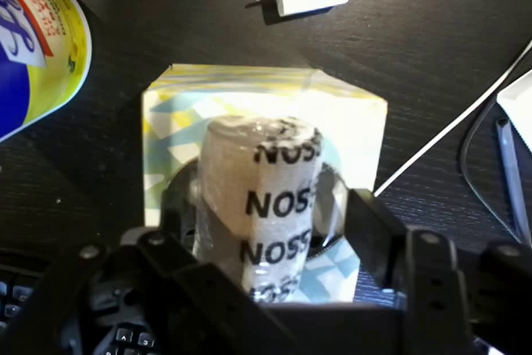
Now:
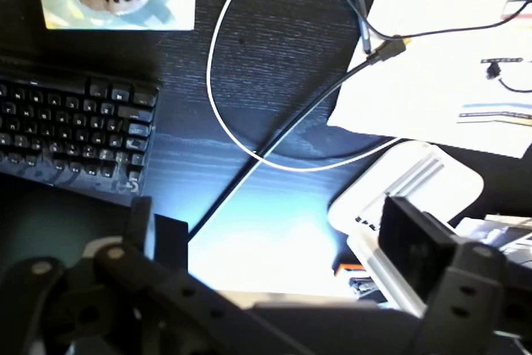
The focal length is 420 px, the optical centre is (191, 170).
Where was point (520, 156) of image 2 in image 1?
out of view
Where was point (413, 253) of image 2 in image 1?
on the gripper
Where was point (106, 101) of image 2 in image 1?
hidden
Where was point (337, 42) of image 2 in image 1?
hidden
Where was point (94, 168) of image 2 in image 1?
out of view
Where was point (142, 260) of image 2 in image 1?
on the gripper
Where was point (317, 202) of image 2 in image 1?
out of view
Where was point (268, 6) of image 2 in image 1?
hidden
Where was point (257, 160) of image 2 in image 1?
out of view
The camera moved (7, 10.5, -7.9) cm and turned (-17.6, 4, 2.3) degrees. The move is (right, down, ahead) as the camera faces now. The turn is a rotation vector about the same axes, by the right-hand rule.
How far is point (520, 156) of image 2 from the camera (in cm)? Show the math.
In image 1: out of view, so can't triangulate
Depth: about 57.0 cm
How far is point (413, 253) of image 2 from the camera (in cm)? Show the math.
In image 1: it moves with the camera, so can't triangulate
Depth: about 13.8 cm
